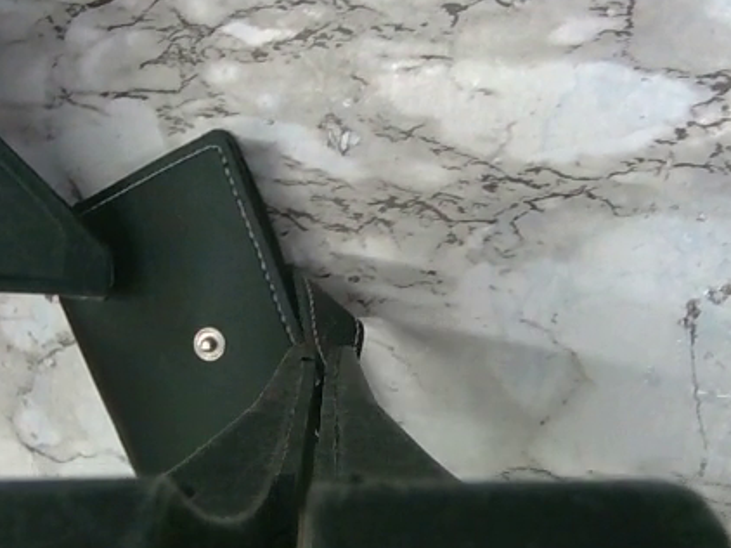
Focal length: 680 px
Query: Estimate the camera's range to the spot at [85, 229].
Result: About 18.7cm from the camera.
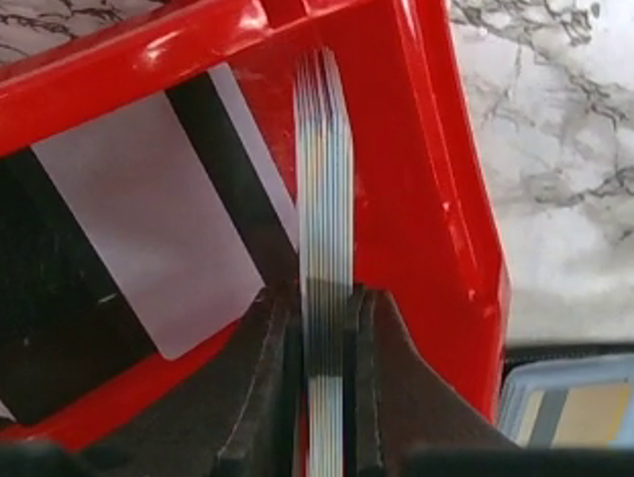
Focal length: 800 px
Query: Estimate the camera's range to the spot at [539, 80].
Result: About 25.7cm from the camera.
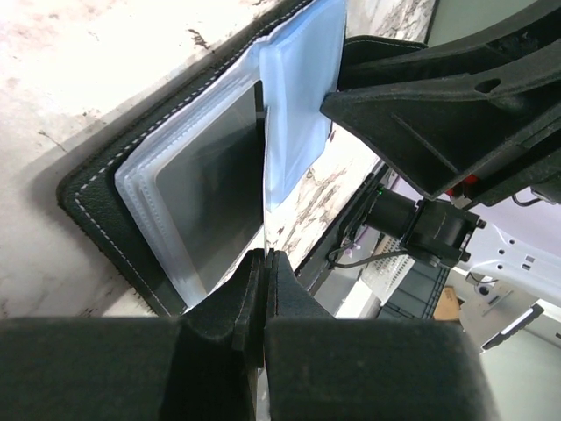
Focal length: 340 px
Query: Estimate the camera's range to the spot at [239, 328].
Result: About 6.8cm from the camera.
